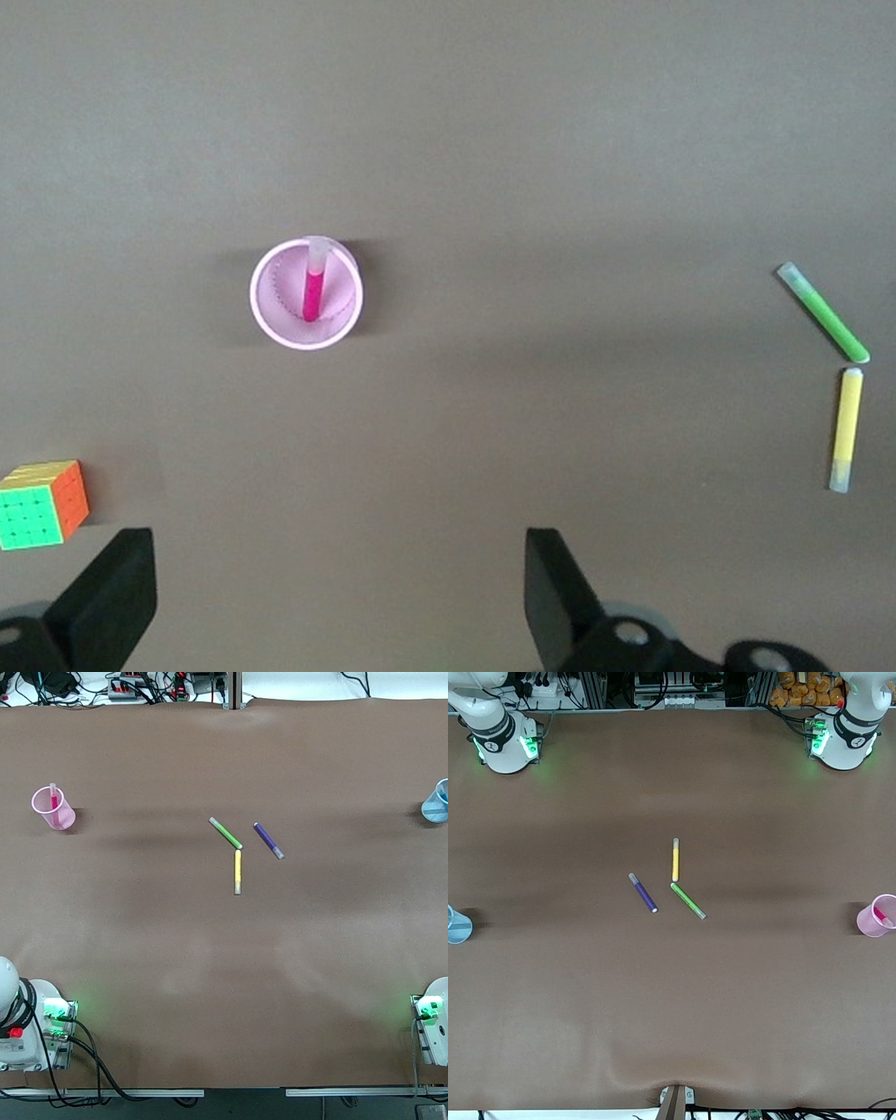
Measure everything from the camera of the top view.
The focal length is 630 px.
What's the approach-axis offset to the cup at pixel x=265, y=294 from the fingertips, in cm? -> Around 39.5cm to go.
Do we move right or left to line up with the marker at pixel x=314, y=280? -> Easy: left.
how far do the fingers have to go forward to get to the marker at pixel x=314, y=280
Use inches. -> That'd be 14.9in.
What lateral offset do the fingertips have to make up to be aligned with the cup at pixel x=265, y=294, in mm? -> That's 91mm to the left.
